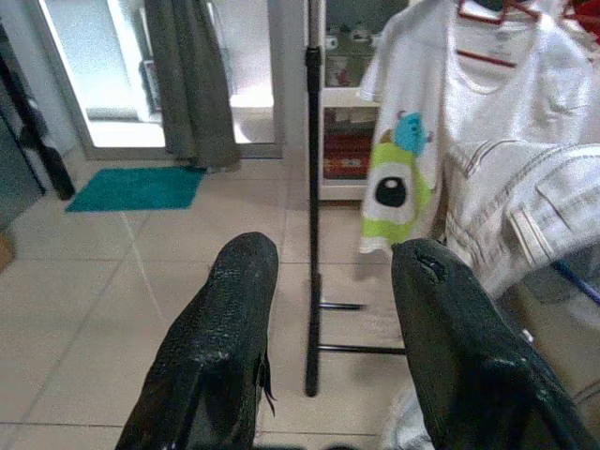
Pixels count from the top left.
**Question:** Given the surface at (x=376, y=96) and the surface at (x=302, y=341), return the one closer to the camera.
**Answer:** surface at (x=376, y=96)

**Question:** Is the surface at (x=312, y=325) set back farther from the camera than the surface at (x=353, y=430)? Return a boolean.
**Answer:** True

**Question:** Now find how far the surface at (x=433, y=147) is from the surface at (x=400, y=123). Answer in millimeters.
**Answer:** 89

